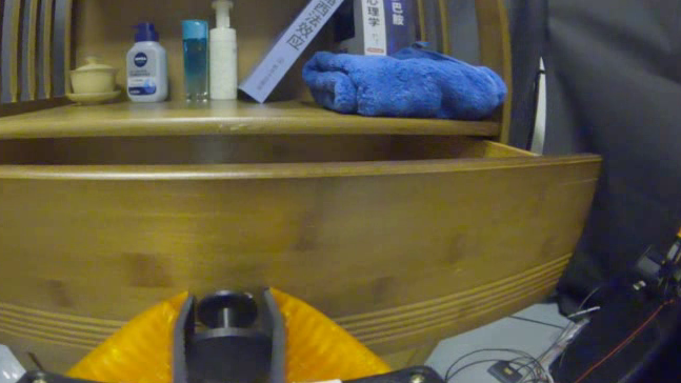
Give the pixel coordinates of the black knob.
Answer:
(226, 309)

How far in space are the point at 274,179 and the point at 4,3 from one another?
1.511 ft

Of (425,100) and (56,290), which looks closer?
(56,290)

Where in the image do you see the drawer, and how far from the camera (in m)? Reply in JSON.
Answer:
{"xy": [223, 235], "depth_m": 0.137}

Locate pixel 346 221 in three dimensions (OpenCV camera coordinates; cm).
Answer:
(0.3, 1.5, 15.3)

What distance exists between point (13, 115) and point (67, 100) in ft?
0.528

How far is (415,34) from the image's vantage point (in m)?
0.431

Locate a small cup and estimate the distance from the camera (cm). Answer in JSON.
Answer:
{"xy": [94, 79], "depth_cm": 38.4}

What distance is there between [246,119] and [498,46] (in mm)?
256

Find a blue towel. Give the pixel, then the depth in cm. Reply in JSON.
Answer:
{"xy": [404, 82], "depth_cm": 27.2}

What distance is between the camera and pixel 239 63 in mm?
529

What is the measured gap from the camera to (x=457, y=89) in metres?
0.279

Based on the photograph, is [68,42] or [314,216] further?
[68,42]

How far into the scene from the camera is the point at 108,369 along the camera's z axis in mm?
70

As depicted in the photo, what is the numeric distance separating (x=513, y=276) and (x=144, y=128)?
29.0 centimetres

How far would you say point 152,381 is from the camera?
0.231ft

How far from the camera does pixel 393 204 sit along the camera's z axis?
159mm

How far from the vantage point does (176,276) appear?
13.5 cm

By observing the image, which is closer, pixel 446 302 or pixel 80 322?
pixel 80 322

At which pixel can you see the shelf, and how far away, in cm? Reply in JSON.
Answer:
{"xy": [223, 119], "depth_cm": 23.6}

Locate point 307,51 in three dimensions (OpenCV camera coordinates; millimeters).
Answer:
(-43, -271, 542)

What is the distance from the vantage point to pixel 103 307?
12.9 cm
